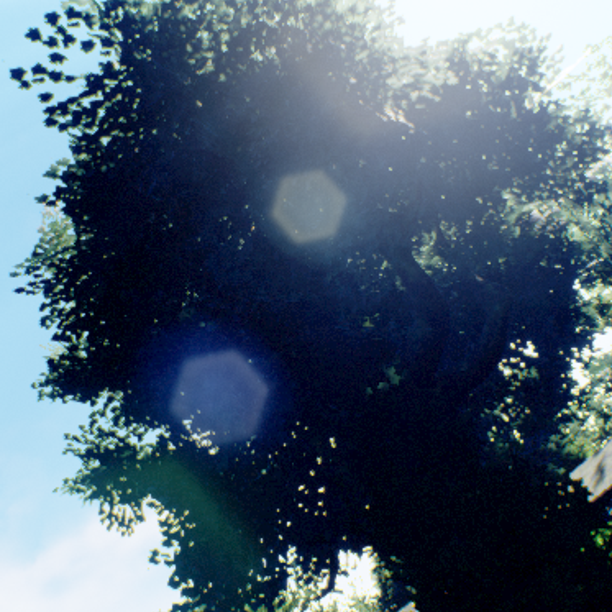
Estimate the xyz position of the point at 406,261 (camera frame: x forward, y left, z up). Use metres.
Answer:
(18.61, -3.41, 1.60)

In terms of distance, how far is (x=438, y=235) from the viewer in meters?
23.8

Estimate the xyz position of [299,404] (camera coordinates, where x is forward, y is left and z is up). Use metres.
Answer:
(19.65, 0.33, -3.60)

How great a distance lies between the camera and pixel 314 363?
17950mm

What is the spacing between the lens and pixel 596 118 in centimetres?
2027

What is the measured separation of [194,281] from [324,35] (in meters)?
10.1

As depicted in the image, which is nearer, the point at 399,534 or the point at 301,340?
the point at 399,534

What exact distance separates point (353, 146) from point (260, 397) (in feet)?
34.6

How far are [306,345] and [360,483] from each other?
5015 mm

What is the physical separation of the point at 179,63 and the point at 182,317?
9.62 m

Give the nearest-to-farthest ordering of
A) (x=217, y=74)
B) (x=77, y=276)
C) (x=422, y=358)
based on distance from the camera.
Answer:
(x=217, y=74)
(x=422, y=358)
(x=77, y=276)

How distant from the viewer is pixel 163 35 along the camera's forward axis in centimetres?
1321

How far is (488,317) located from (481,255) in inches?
104

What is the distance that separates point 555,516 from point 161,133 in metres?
15.8

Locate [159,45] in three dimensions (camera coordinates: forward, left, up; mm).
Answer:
(13320, 3880, 6880)

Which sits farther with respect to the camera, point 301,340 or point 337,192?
point 301,340

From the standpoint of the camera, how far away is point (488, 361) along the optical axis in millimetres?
20932

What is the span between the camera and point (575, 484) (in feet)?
58.3

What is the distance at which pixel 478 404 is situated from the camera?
27.0 meters

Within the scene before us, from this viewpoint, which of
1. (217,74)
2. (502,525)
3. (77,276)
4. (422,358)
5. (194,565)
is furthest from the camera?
(194,565)

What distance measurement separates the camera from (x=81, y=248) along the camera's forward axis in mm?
22998

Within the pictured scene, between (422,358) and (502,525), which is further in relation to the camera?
(422,358)

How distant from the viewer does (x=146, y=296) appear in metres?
18.8
